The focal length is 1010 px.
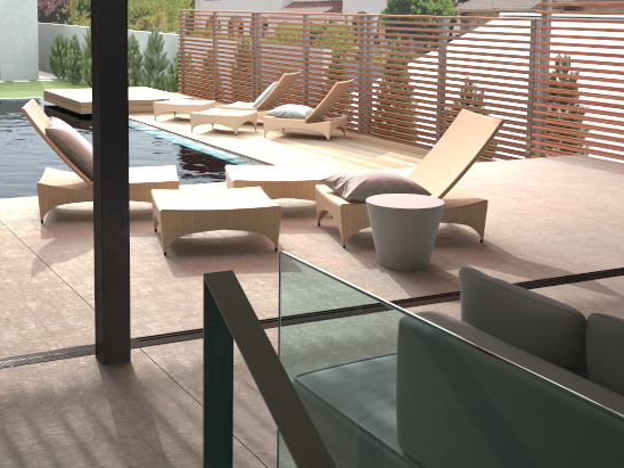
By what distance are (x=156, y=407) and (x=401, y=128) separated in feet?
33.7

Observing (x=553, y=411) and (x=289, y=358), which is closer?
(x=553, y=411)

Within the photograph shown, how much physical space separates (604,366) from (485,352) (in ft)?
2.10

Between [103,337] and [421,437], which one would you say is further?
[103,337]

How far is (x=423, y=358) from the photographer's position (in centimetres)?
188

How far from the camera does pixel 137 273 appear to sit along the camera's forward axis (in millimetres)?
5891

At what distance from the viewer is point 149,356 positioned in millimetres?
4493

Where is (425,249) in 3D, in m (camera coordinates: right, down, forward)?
(0.67, 0.09, 6.08)

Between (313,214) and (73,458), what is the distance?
428cm

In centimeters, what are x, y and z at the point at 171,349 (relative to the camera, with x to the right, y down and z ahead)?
(-64, 52, 460)

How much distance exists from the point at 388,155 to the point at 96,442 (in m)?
9.34

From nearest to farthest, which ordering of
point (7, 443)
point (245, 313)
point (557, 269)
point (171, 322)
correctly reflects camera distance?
1. point (245, 313)
2. point (7, 443)
3. point (171, 322)
4. point (557, 269)

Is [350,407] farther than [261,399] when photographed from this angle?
No

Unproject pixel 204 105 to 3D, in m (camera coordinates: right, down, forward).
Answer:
(-1.72, -2.06, 15.93)

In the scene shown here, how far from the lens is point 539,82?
11236mm

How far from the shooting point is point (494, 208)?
7949 millimetres

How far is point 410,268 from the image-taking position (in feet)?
20.0

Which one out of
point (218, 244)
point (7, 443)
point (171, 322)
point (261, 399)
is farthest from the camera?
point (218, 244)

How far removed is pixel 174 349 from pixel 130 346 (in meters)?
0.25

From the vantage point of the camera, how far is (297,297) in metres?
2.30

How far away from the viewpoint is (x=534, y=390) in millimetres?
1616

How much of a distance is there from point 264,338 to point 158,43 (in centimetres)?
2302

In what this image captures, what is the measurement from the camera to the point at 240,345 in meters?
2.03
